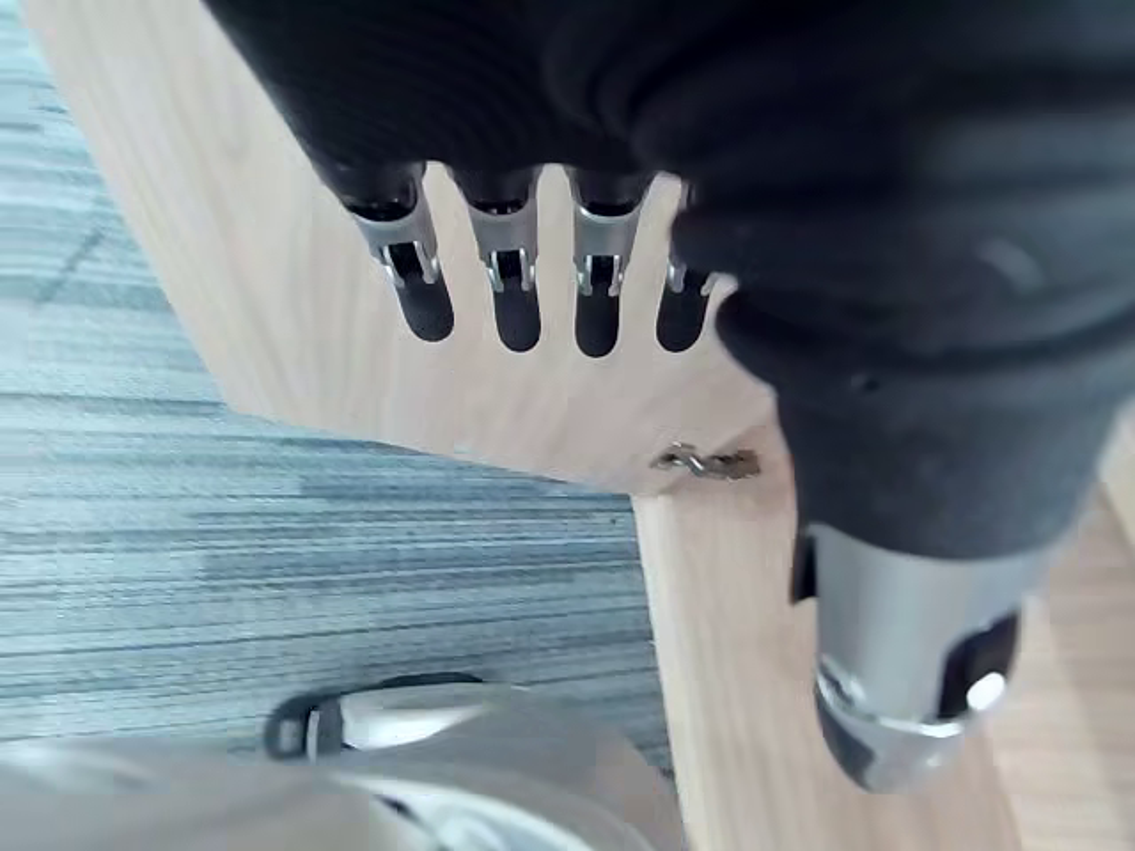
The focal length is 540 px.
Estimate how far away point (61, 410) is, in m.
0.515
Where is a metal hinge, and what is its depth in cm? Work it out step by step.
Position in the image: (738, 465)
Edge pixels: (657, 457), (760, 467)
Span in the image = √((760 − 657)² + (467 − 457)²) = 103 px
Real span ≈ 10.4 cm
Depth = focal length × real span ÷ span in the image = 540 × 10.4 ÷ 103 = 54.5 cm
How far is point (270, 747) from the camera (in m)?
0.463
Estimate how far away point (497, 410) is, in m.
0.461
